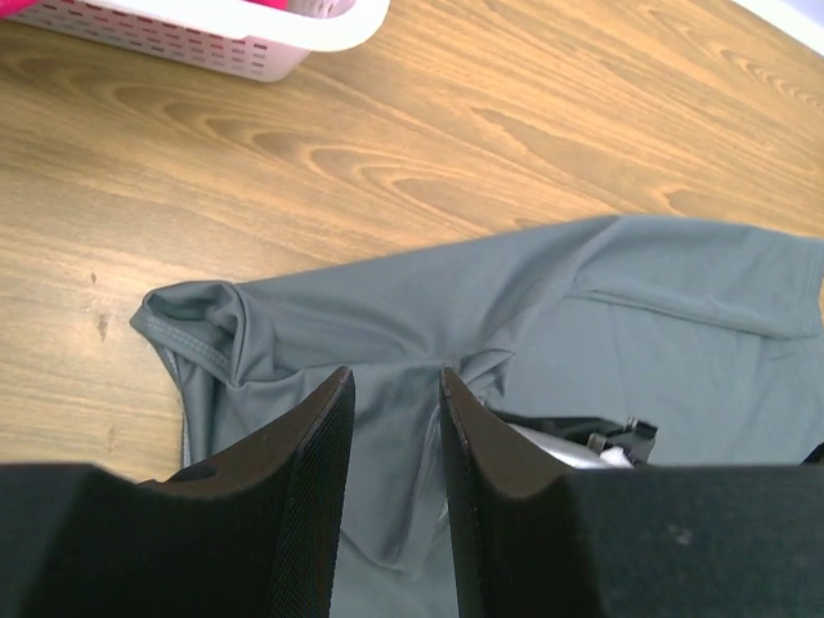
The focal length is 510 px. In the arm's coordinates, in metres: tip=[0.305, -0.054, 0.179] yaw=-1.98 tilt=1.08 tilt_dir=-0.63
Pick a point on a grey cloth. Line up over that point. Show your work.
Grey cloth: pixel (679, 325)
Where the gripper would land: (303, 389)
Error right in the picture ≈ 0.307 m
Error up in the picture ≈ 0.052 m
Picture right, in the arm's axes = (cos(yaw), sin(yaw)) = (cos(-1.98), sin(-1.98)) = (-0.398, -0.917)
Picture up, in the arm's axes = (-sin(yaw), cos(yaw)) = (0.917, -0.398)
Move = error right * picture right + error up * picture up = 0.307 * (-0.398, -0.917) + 0.052 * (0.917, -0.398) = (-0.075, -0.302) m
New position = tip + move = (0.305, -0.054) + (-0.075, -0.302) = (0.230, -0.356) m
Length of the move = sqrt((-0.075)^2 + (-0.302)^2) = 0.311 m
Lined up before moving (within 0.02 m)? 0.311 >= 0.02, so no
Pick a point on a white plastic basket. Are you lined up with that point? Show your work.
White plastic basket: pixel (236, 48)
Where the gripper would land: (303, 389)
Error right in the picture ≈ -0.048 m
Error up in the picture ≈ 0.172 m
Picture right, in the arm's axes = (cos(yaw), sin(yaw)) = (cos(-1.98), sin(-1.98)) = (-0.398, -0.917)
Picture up, in the arm's axes = (-sin(yaw), cos(yaw)) = (0.917, -0.398)
Move = error right * picture right + error up * picture up = -0.048 * (-0.398, -0.917) + 0.172 * (0.917, -0.398) = (0.177, -0.024) m
New position = tip + move = (0.305, -0.054) + (0.177, -0.024) = (0.482, -0.078) m
Length of the move = sqrt(0.177^2 + (-0.024)^2) = 0.179 m
Lined up (within 0.02 m)? 0.179 >= 0.02, so no
